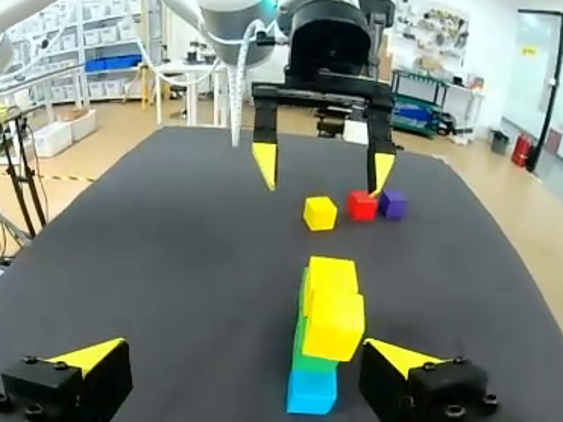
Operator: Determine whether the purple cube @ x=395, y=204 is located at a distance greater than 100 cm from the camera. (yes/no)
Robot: No.
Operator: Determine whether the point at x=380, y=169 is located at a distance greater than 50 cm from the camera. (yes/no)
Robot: No.
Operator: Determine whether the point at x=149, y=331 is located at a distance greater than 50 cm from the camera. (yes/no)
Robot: No.
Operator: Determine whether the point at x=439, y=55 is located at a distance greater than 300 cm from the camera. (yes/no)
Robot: Yes.
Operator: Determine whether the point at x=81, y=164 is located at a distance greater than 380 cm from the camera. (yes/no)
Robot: No.
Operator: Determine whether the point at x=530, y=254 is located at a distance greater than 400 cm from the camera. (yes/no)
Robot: No.
